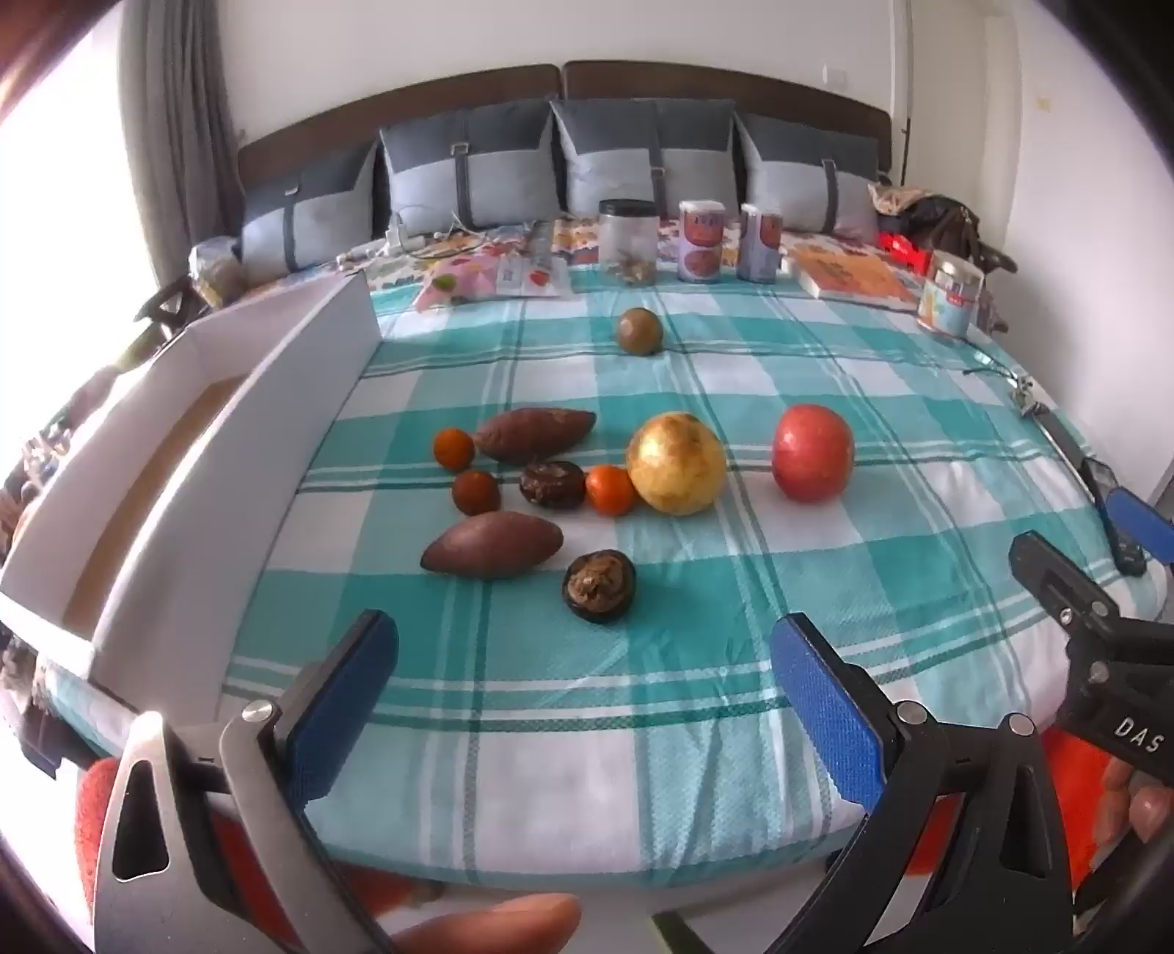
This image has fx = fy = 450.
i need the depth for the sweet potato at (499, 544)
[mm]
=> Its depth is about 250 millimeters.
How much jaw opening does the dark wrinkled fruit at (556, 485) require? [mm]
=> roughly 43 millimeters
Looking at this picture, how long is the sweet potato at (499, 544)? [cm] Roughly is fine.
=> Around 8 centimeters, longest side.
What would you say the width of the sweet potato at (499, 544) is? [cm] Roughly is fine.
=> 4 centimeters or so.
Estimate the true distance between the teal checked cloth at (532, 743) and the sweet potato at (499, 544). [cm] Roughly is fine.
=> Roughly 11 centimeters.
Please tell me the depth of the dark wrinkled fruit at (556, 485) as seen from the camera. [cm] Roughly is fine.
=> Roughly 29 centimeters.
